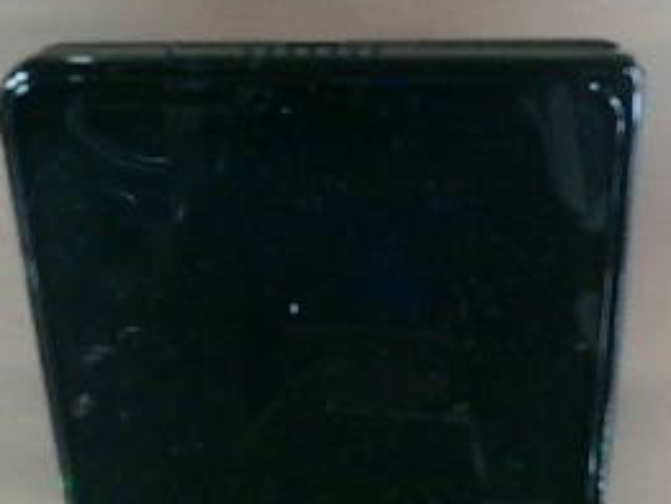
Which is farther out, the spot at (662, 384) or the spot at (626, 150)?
spot at (662, 384)
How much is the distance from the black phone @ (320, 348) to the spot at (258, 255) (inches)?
0.5
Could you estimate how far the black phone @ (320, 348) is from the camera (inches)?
4.8
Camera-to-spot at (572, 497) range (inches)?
5.0
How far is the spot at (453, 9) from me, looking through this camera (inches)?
6.6
